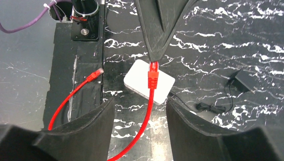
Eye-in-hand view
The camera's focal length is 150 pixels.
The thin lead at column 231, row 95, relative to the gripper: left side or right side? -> right
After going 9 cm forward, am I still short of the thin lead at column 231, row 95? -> yes
